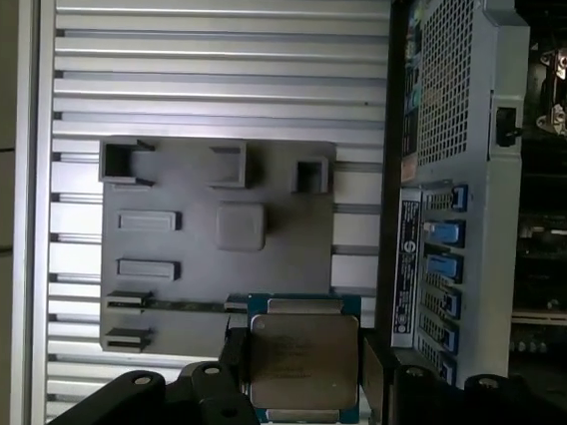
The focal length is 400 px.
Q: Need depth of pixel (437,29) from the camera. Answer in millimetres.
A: about 285 mm
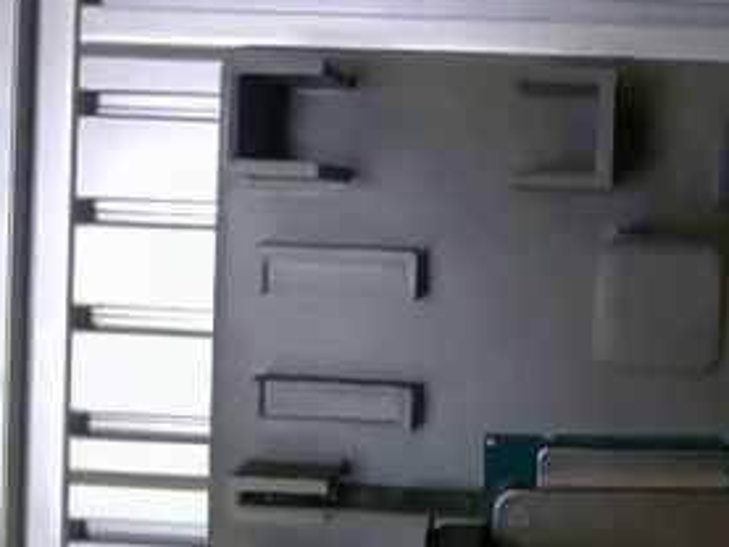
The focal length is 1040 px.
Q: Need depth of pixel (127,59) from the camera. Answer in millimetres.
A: about 398 mm
